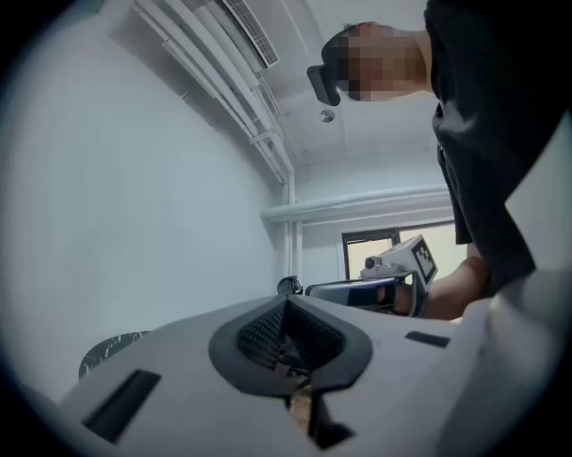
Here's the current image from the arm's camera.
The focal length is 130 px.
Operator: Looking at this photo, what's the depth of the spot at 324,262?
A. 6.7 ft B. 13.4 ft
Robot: A
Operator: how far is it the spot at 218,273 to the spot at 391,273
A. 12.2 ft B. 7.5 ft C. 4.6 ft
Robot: C
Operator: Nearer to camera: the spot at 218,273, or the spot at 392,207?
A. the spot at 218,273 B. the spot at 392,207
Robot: A
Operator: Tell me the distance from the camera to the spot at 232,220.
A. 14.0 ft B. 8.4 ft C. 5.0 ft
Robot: C
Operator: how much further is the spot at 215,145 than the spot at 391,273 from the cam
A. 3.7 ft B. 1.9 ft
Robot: A
